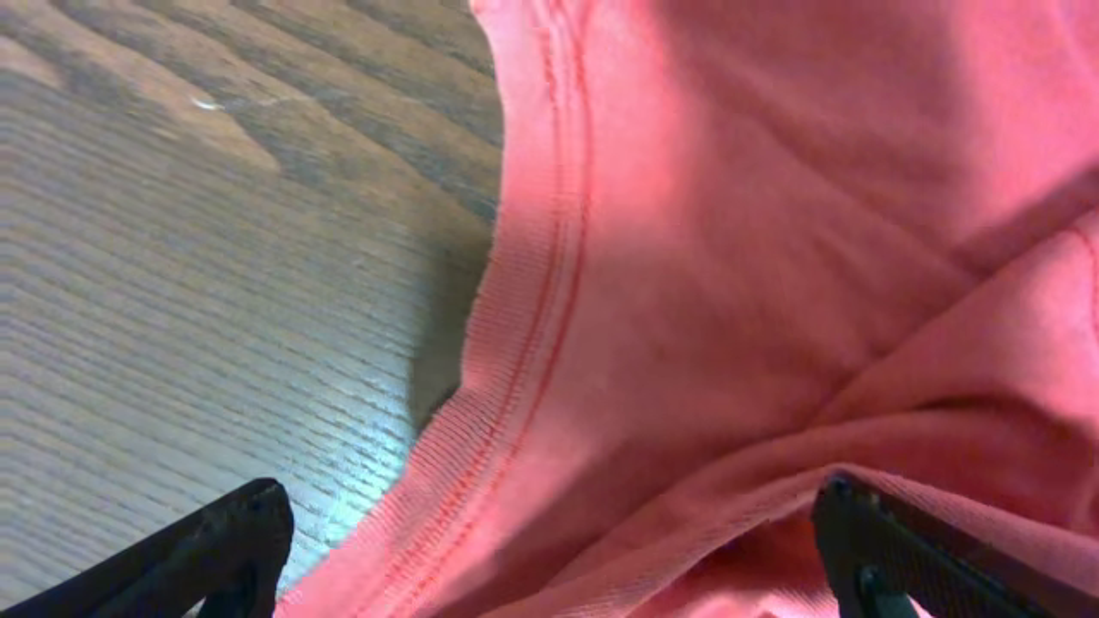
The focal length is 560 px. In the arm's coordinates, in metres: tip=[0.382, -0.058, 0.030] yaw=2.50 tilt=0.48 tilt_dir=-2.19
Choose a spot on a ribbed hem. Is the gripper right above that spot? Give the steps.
Ribbed hem: at (517, 345)
Spot straight below the gripper: (550, 453)
Error right in the image ~ -0.008 m
Error up in the image ~ 0.026 m
Image right, in the arm's axes = (cos(yaw), sin(yaw)) = (cos(2.50), sin(2.50)) = (-0.801, 0.598)
Image up, in the arm's axes = (-sin(yaw), cos(yaw)) = (-0.598, -0.801)
Move = error right * image right + error up * image up = -0.008 * (-0.801, 0.598) + 0.026 * (-0.598, -0.801) = (-0.009, -0.026) m
New position = tip + move = (0.382, -0.058) + (-0.009, -0.026) = (0.373, -0.084) m
Distance to move = sqrt((-0.009)**2 + (-0.026)**2) = 0.028 m
Lined up (within 0.02 m)? 0.028 >= 0.02, so no
